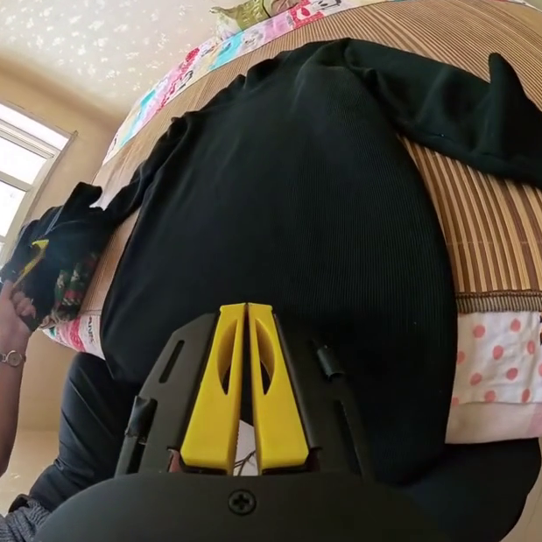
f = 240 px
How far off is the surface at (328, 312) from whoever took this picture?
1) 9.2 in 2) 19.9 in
1) 9.2 in
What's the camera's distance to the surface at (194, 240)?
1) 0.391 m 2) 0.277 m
1) 0.391 m
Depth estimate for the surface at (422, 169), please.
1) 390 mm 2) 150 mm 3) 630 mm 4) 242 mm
4) 242 mm
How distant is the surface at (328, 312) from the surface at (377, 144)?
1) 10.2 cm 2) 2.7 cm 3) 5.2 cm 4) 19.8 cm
4) 19.8 cm
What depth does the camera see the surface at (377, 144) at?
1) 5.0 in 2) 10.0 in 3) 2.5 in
2) 10.0 in
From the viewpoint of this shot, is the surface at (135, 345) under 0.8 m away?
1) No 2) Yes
2) Yes
